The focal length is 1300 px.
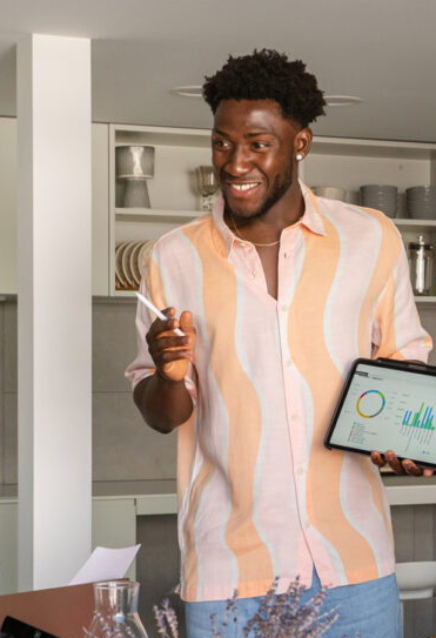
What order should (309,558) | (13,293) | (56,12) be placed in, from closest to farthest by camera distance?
(309,558) → (56,12) → (13,293)

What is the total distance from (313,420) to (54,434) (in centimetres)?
144

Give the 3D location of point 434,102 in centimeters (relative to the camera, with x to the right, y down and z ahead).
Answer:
(75, -75, 455)

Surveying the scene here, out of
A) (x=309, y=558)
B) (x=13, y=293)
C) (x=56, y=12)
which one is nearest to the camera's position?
(x=309, y=558)

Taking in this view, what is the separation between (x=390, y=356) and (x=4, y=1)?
4.76 feet

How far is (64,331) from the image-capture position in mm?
3748

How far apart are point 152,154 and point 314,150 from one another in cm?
79

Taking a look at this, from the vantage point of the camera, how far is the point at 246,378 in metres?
2.42

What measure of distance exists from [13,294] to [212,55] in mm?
1442

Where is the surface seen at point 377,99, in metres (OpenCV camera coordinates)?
(0.55, -0.76, 4.49)

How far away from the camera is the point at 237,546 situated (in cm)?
237

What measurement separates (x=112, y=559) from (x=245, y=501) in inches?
16.2

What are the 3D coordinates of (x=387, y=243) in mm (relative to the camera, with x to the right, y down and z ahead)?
(331, -147, 2543)

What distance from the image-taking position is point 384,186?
537cm

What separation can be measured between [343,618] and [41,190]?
180 centimetres

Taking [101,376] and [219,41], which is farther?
[101,376]

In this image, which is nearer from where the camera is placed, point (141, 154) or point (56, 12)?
point (56, 12)

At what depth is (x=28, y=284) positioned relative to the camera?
12.3 feet

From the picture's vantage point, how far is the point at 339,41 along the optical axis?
3.66m

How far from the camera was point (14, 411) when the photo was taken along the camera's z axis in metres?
5.27

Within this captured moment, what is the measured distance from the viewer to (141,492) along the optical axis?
4.83m

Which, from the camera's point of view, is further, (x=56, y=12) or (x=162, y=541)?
(x=162, y=541)

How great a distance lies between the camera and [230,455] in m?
2.41
